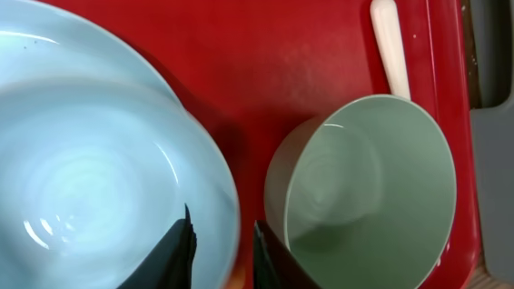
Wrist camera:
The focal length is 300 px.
Prompt: Sideways direction to move the gripper away from the small light blue bowl at <70, 194>?
Response: Right.

Prompt: Looking through the camera, how would the small light blue bowl at <70, 194> have to move, left/right, up/down and forward/back, to end up at the light blue plate at <34, 20>?
Response: 0.006 metres left; 0.079 metres up; 0.019 metres back.

